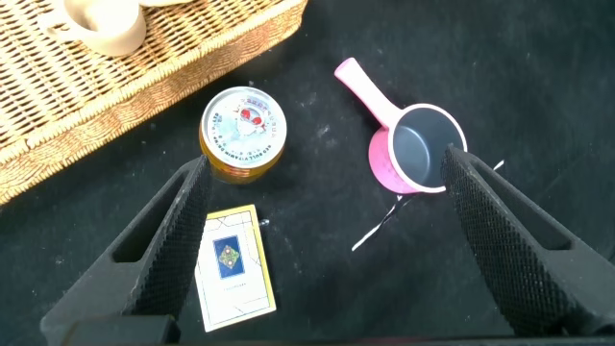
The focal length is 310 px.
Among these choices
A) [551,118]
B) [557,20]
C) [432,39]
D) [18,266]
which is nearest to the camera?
[18,266]

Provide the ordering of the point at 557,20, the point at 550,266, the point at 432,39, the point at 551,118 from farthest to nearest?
the point at 557,20
the point at 551,118
the point at 432,39
the point at 550,266

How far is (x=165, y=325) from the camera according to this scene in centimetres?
6.0

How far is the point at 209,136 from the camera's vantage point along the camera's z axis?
213 millimetres

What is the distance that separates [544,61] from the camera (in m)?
0.431

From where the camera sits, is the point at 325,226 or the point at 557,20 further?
the point at 557,20

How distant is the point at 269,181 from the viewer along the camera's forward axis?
304mm

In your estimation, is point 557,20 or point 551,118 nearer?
point 551,118

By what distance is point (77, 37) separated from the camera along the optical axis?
0.259 meters

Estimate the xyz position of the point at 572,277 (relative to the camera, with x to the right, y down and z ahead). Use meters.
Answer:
(0.059, 0.023, 0.067)

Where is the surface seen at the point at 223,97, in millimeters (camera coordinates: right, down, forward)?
(-55, -52, 218)

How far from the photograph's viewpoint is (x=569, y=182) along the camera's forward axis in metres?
0.412

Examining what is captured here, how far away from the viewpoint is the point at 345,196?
322 mm

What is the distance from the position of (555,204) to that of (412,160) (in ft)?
0.726

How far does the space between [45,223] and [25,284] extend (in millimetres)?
49

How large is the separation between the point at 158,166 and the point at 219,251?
0.095 m

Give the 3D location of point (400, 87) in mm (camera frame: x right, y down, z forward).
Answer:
(115, -97, 359)

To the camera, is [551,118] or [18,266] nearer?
[18,266]

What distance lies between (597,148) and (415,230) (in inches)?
12.78

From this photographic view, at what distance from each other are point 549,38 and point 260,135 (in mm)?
470

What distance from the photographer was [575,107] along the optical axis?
43.5cm

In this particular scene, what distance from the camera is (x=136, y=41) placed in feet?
0.888

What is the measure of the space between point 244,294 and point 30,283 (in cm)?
16.9
